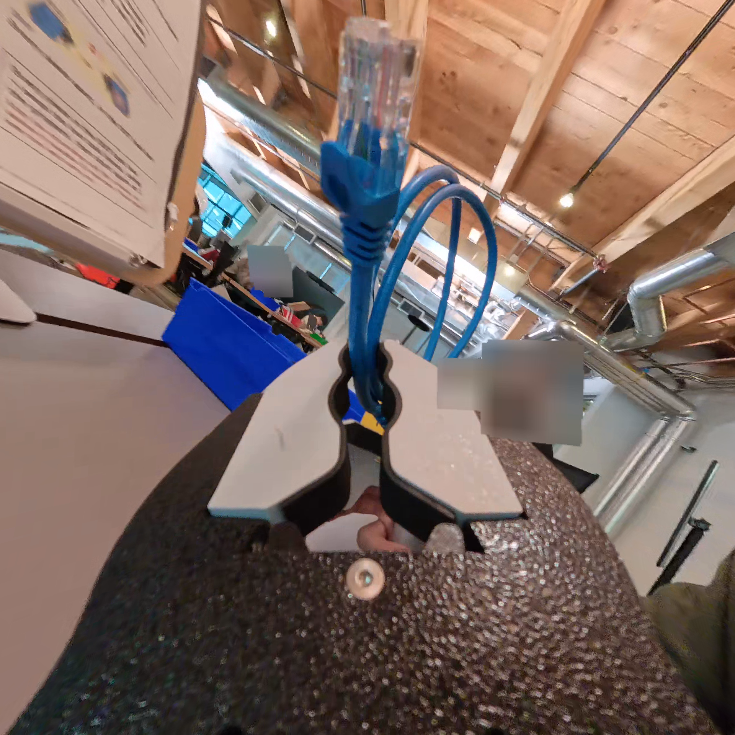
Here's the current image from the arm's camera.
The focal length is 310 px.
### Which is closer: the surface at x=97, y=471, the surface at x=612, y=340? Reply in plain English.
Looks like the surface at x=97, y=471.

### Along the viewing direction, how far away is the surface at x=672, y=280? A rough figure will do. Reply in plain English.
Around 2169 millimetres.

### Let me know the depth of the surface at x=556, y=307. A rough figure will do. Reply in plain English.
I'd say 3594 millimetres.

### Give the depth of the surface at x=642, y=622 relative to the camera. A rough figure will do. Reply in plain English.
48 millimetres, roughly.

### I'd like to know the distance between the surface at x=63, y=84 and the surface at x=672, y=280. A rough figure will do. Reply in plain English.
Just about 3089 millimetres.

